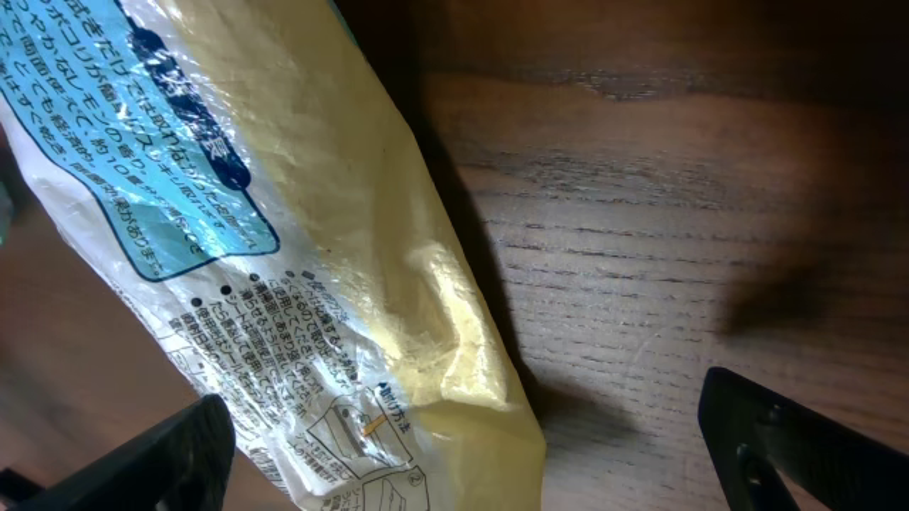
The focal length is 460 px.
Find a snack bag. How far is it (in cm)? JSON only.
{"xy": [213, 144], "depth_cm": 7.6}
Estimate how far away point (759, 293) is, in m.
0.10
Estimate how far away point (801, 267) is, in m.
0.09
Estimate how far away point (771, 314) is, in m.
0.10
